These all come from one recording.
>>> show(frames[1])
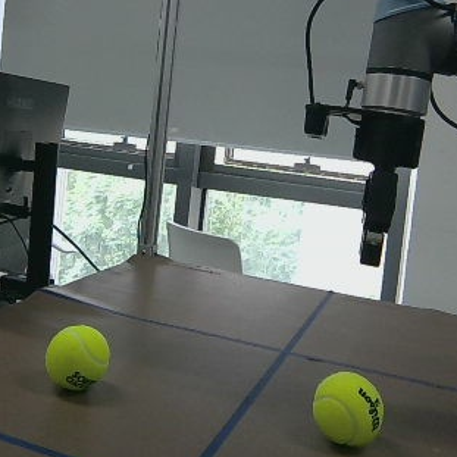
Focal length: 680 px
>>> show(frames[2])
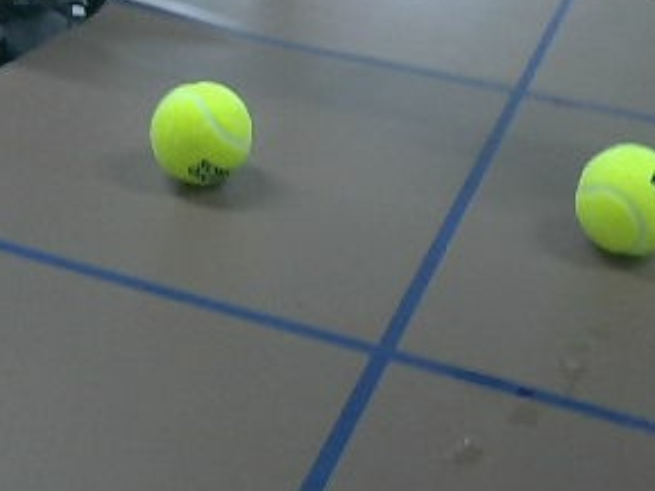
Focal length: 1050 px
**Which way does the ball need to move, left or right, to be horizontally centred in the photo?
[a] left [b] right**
b

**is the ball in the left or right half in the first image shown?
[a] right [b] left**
a

